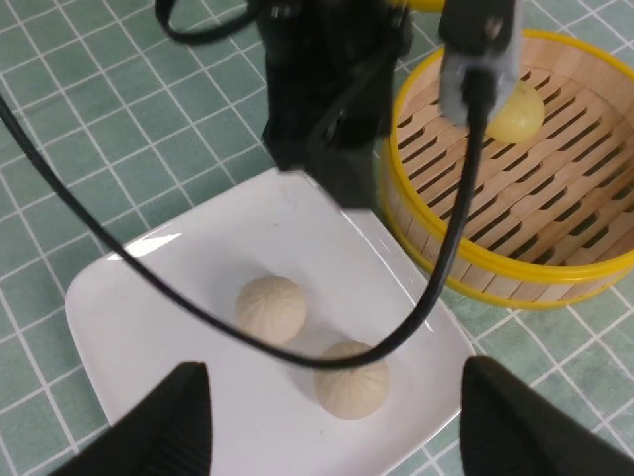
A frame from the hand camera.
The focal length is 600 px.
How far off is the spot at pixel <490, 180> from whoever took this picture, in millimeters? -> 492 millimetres.
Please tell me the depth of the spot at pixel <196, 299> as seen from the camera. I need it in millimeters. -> 461 millimetres.
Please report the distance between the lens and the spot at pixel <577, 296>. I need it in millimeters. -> 458 millimetres.
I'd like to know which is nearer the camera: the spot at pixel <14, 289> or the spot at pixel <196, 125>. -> The spot at pixel <14, 289>.
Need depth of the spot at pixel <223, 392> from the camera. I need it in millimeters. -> 429 millimetres.
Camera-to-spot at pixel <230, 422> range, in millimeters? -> 419 millimetres.
